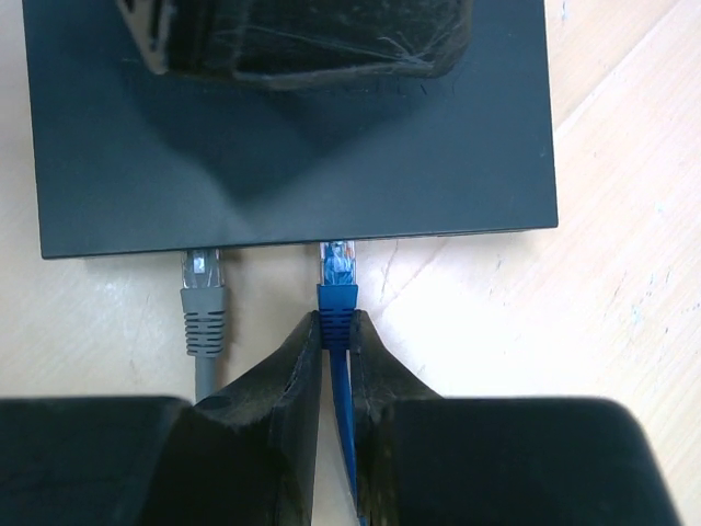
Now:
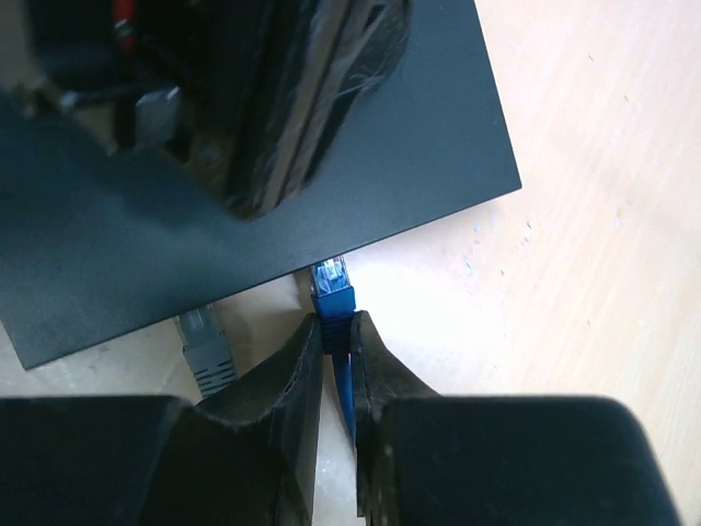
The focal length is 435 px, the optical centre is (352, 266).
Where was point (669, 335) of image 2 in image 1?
out of view
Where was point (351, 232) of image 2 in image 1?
moved
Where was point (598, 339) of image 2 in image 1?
out of view
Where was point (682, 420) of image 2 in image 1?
out of view
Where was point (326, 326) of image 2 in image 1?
moved
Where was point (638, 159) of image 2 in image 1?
out of view
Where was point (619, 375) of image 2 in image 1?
out of view
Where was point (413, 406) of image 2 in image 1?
on the gripper
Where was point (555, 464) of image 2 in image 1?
on the gripper
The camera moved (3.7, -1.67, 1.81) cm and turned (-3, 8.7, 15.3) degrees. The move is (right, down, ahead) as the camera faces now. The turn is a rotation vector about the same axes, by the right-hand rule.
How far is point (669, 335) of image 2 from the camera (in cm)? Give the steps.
Same point in image 1: out of view, so can't triangulate
Estimated depth ≈ 20.1 cm
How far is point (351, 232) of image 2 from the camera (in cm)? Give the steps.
Same point in image 1: it moved, so can't triangulate
Estimated depth ≈ 13.4 cm
